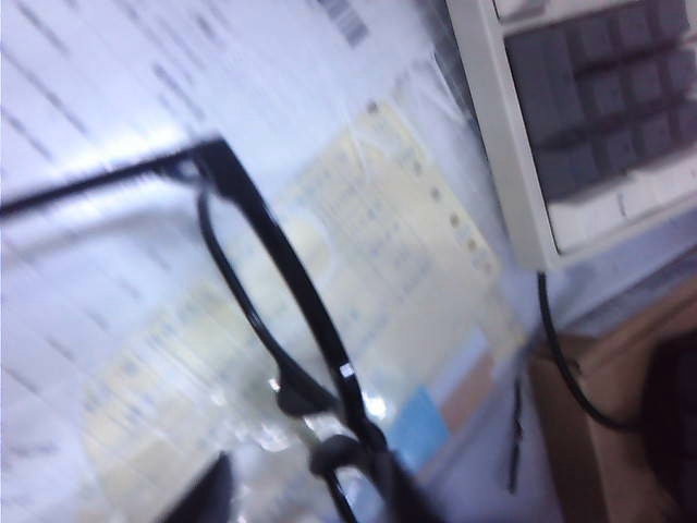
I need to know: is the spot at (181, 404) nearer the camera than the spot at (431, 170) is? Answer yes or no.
yes

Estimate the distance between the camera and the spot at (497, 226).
about 19.4 cm

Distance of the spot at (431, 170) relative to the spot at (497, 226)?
about 3.8 cm

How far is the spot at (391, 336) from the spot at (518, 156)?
about 7.5 cm

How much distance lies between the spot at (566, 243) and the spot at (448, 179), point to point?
about 4.7 cm

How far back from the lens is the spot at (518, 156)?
about 16.8 cm

